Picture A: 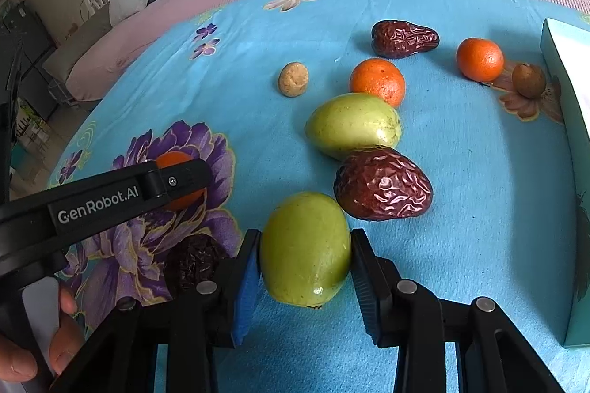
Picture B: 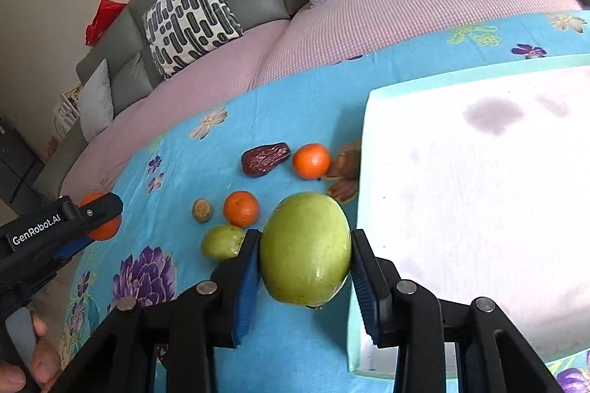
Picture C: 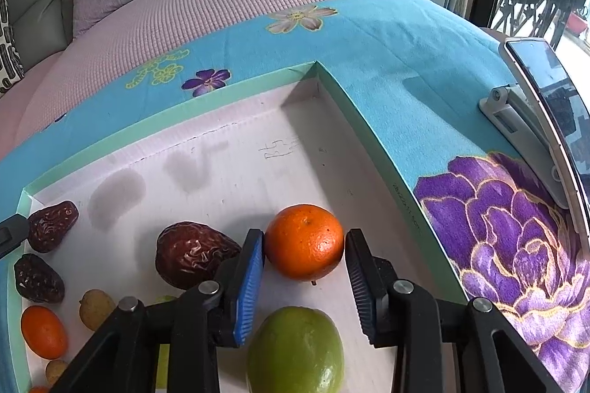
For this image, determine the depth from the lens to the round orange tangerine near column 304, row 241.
109 millimeters

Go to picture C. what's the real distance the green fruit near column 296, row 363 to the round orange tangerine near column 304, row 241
50 millimeters

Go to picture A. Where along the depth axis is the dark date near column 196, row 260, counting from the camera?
114 millimeters

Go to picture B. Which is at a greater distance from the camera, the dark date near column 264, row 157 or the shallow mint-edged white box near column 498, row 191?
the dark date

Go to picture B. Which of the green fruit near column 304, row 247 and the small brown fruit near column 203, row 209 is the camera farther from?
the small brown fruit

